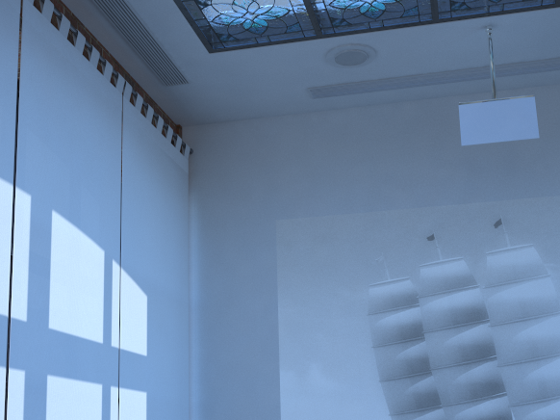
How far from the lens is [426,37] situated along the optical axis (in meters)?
5.92

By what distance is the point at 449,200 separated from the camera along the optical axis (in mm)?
6651

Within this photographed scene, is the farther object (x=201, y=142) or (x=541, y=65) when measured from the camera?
(x=201, y=142)

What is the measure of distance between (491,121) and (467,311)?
164cm

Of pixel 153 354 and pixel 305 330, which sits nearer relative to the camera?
pixel 153 354

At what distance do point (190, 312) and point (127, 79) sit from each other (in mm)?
1906

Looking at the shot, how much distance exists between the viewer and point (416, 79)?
6539 millimetres

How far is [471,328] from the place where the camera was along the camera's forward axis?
6.35 meters

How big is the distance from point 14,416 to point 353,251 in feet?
10.8

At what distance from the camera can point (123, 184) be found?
226 inches

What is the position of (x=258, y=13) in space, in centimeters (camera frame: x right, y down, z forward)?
(-14, -125, 558)

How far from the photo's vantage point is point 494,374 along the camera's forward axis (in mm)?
6220

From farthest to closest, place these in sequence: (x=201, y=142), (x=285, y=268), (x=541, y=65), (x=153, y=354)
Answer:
(x=201, y=142)
(x=285, y=268)
(x=541, y=65)
(x=153, y=354)

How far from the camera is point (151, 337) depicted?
5.96 m

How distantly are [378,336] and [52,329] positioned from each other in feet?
9.15

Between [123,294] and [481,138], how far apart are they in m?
2.50

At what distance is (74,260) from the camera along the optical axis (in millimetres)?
4905

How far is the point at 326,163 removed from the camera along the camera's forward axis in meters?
6.96

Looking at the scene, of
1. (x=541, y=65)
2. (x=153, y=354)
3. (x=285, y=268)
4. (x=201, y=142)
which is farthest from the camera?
(x=201, y=142)

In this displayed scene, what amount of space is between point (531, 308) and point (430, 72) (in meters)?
1.90

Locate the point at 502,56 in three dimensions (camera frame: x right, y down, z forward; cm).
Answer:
(160, -109, 623)

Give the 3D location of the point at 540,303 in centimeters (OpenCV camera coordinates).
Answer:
(193, 70, 629)

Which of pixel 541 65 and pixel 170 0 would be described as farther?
pixel 541 65
